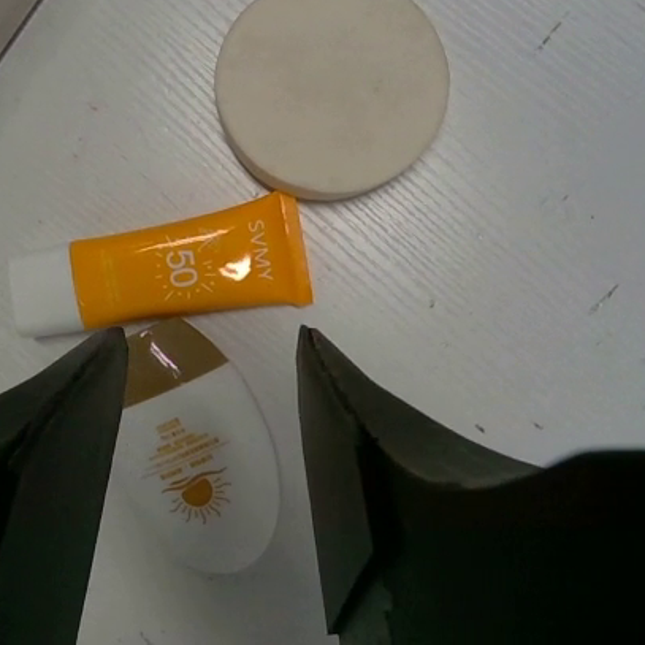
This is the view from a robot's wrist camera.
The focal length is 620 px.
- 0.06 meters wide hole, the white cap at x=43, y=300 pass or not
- Yes.
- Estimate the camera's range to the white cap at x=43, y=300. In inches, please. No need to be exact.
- About 9 inches from the camera.
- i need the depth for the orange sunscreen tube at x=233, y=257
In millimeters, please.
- It's 236 millimeters away.
